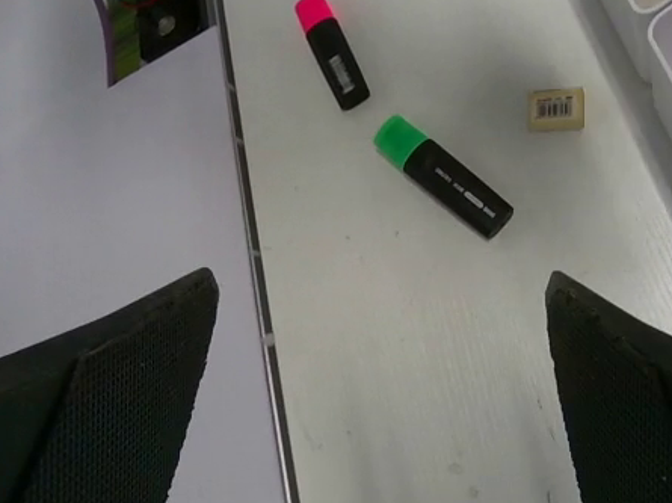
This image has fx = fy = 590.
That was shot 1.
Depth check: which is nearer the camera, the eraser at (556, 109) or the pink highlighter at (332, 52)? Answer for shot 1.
eraser
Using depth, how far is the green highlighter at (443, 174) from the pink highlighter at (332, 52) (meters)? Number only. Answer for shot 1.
0.137
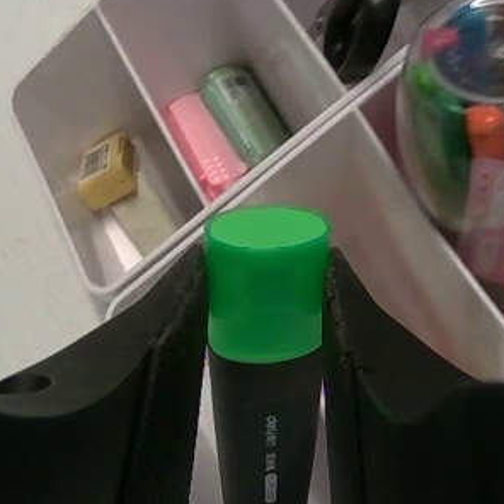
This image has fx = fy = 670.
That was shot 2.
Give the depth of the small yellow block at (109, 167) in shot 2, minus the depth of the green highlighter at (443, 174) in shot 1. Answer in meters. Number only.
-0.082
